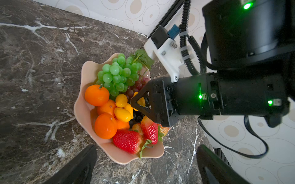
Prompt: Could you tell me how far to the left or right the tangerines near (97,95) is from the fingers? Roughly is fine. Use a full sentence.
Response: I need to move sideways to line up with the tangerines near (97,95), and the move is 0.09 m left.

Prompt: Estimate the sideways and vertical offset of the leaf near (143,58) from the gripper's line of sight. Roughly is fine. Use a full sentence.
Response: For a straight-on approach to the leaf near (143,58), shift the end effector 0.01 m left and 0.04 m up.

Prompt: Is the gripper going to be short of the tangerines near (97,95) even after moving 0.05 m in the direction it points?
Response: yes

